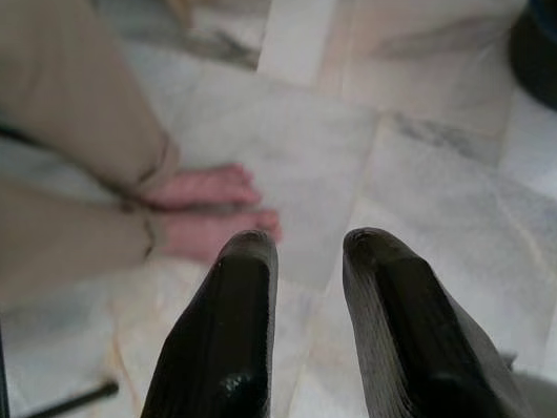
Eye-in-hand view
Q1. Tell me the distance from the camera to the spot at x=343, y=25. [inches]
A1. 31.0 inches.

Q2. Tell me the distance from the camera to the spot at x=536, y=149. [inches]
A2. 27.2 inches.

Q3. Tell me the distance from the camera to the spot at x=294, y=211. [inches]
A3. 28.4 inches.

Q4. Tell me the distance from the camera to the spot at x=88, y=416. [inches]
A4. 28.6 inches.

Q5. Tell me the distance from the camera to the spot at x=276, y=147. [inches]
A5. 29.5 inches.

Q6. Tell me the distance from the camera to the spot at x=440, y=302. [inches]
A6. 2.6 inches.

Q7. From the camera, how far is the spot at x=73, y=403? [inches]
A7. 25.3 inches.

